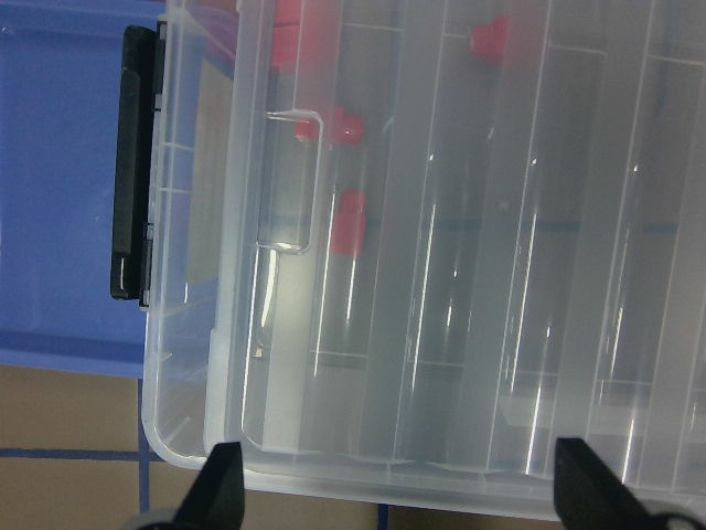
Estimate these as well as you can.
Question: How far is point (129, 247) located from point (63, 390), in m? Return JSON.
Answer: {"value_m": 0.247}

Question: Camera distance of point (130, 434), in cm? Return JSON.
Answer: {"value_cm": 50.3}

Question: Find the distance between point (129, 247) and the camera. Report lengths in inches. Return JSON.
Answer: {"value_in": 13.3}

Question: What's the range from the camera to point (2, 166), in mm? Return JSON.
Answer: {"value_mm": 473}

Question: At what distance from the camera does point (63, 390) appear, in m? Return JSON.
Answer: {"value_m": 0.496}

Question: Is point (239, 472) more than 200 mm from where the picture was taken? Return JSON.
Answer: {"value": false}

